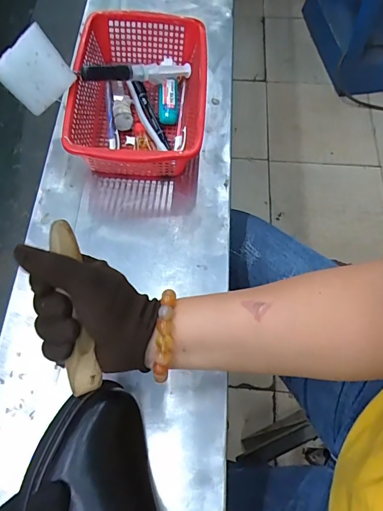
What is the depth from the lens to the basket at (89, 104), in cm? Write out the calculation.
Edges: (137, 10), (137, 179)
Real size across the view ≈ 20.6 cm
Apparent size = 179 - 10 = 169 px
Focal length ≈ 380 px
Distance = focal length · real size / apparent size = 380 · 20.6 / 169 = 46.3 cm
